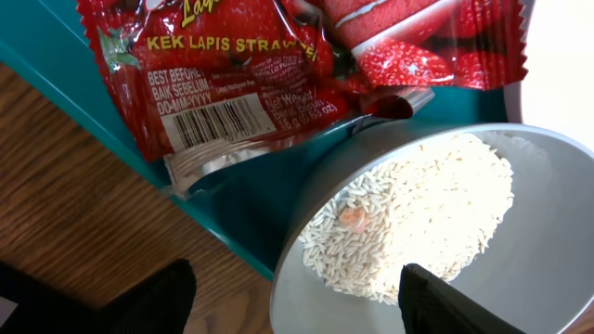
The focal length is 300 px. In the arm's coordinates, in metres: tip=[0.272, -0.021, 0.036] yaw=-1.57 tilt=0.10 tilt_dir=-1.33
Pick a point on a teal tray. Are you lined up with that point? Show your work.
Teal tray: at (242, 209)
Going straight down, the gripper lands at: (287, 201)
Offset right in the image ≈ -0.020 m
Offset up in the image ≈ 0.000 m
Image right, in the arm's axes = (cos(yaw), sin(yaw)) = (cos(-1.57), sin(-1.57)) = (0.001, -1.000)
Image up, in the arm's axes = (-sin(yaw), cos(yaw)) = (1.000, 0.001)
Move = offset right · image right + offset up · image up = -0.020 · (0.001, -1.000) + 0.000 · (1.000, 0.001) = (0.000, 0.020) m
New position = tip + move = (0.272, -0.021) + (0.000, 0.020) = (0.272, -0.001) m
Distance to move = √(0.000² + 0.020²) = 0.02000 m
Lined up (within 0.02 m)? 0.02000 ≥ 0.02, so no
